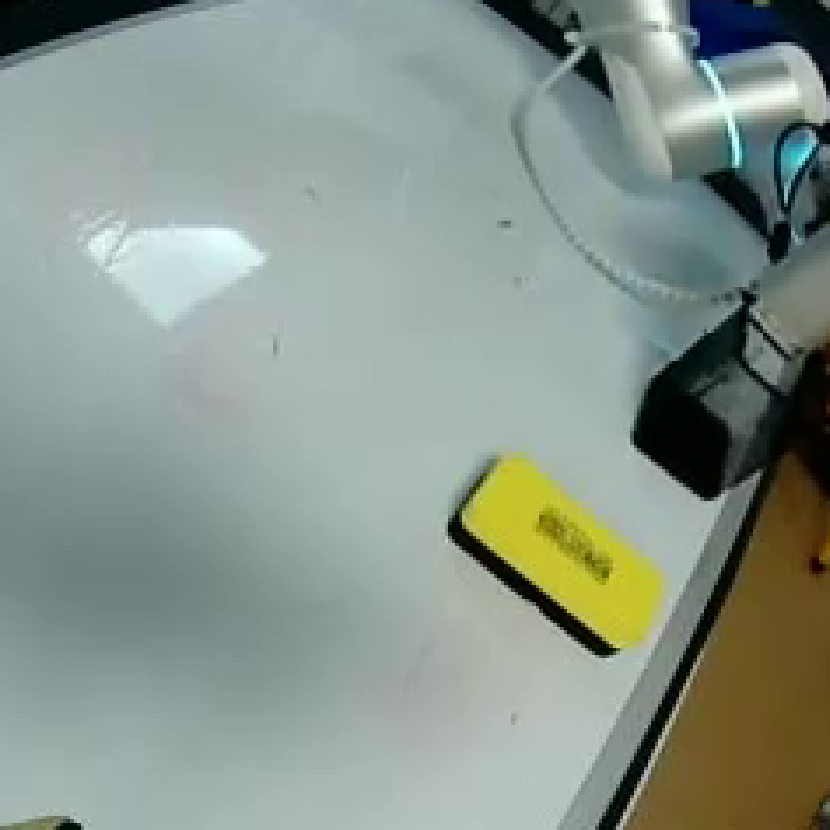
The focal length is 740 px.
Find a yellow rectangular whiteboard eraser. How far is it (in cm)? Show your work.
Location: (565, 562)
Endpoints: (478, 488), (651, 632)
Span in pixels = √((651 − 478)² + (632 − 488)²) = 225 px
True span ≈ 11.2 cm
Distance from the camera = focal length × true span ÷ span in pixels = 740 × 11.2 ÷ 225 = 36.8 cm
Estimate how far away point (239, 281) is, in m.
0.365
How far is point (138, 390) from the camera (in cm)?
31.1
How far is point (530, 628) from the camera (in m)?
0.361
